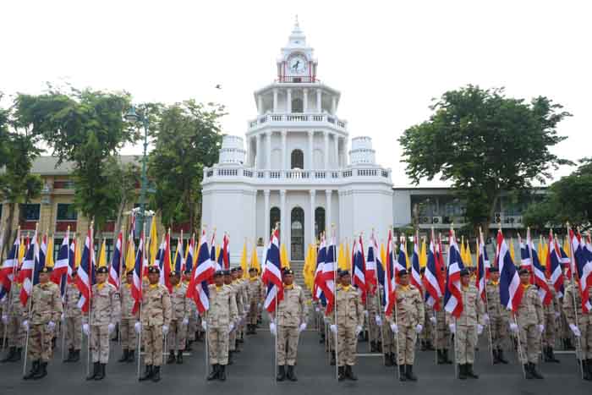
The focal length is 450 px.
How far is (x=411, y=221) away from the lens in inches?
1539

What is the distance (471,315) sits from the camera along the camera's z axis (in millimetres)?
8242

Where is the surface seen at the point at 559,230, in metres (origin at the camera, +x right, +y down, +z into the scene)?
(21.12, 2.64, 35.94)

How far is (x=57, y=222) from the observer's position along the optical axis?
37281mm

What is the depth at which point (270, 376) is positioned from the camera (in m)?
8.16

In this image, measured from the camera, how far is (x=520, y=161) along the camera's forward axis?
28391mm

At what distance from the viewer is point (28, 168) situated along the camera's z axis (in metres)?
25.0

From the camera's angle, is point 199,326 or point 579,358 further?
point 199,326

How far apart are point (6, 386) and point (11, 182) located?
20176 millimetres

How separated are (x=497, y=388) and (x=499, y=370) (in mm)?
1362

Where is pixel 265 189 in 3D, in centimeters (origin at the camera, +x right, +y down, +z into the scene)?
(-189, -52, 2750)

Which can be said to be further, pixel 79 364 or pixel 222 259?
pixel 222 259

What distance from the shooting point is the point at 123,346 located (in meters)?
9.56

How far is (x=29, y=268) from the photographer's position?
943 centimetres

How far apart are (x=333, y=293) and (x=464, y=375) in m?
2.67

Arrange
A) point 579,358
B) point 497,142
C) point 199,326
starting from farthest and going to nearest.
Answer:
point 497,142
point 199,326
point 579,358

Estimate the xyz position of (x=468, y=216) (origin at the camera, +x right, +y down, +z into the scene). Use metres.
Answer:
(11.18, 1.26, 29.11)

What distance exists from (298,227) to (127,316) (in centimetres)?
1901

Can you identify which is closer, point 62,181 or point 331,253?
point 331,253

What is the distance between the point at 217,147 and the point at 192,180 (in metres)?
2.86

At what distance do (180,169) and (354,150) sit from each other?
11030 millimetres

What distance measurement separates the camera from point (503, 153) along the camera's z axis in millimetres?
28219

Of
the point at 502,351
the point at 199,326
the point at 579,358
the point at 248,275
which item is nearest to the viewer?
the point at 579,358
